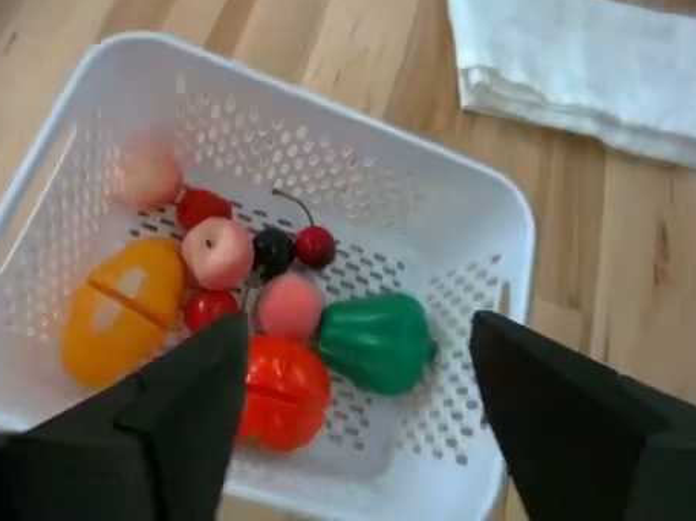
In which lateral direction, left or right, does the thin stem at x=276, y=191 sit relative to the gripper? left
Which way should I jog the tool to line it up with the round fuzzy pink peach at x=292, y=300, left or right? left
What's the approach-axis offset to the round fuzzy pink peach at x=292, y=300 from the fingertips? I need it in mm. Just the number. 116
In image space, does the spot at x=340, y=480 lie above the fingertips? no
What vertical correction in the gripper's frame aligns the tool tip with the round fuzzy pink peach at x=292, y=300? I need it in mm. down by 47
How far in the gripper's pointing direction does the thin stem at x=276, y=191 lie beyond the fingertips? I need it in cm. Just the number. 16.5
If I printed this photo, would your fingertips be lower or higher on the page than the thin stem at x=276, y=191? lower
